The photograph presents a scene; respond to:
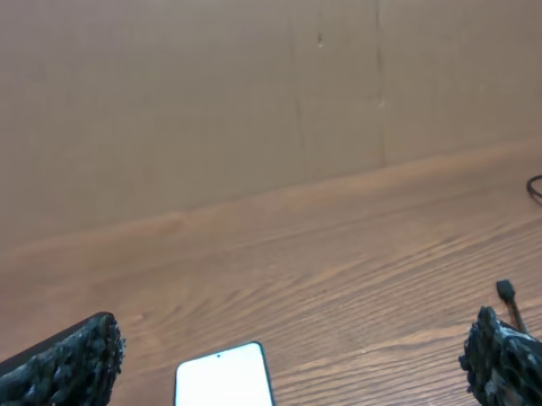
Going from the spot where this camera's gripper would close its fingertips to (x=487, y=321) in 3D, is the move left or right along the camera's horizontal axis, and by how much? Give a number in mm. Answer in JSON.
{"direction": "right", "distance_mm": 48}

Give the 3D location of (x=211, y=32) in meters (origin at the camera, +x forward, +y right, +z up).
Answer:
(0.541, -0.085, 0.249)

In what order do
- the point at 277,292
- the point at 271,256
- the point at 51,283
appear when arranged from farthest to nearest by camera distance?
the point at 51,283
the point at 271,256
the point at 277,292

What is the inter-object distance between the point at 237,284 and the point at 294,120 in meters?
0.306

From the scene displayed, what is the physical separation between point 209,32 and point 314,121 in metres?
0.210

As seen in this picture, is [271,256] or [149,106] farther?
[149,106]

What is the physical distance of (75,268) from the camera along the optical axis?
509 millimetres

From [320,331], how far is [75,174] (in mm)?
457

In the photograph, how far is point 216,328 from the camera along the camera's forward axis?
363mm

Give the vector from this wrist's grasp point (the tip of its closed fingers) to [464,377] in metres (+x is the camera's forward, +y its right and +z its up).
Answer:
(0.172, 0.141, -0.100)

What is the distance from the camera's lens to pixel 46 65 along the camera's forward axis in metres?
0.527

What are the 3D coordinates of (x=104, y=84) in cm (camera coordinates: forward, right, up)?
(54.6, -23.8, 17.1)

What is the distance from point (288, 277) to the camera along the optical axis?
16.31 inches

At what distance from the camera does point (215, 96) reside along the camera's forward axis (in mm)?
575

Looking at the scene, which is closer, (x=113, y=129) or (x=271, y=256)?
(x=271, y=256)

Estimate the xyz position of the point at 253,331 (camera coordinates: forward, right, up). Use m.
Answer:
(0.351, -0.016, -0.122)

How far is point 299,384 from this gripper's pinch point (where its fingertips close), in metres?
0.225

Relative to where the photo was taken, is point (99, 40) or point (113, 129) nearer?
point (99, 40)

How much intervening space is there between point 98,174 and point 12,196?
5.05 inches

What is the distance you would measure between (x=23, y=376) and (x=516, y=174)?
0.648 meters

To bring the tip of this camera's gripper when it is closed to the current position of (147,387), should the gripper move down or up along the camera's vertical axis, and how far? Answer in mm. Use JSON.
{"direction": "down", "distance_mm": 121}

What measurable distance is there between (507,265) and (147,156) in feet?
1.694

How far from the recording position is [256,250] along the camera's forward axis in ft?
1.564

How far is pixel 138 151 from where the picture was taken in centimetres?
58.8

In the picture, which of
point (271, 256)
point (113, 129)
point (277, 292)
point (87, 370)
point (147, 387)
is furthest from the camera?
point (113, 129)

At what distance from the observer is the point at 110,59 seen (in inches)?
21.06

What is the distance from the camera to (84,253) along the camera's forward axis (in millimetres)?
548
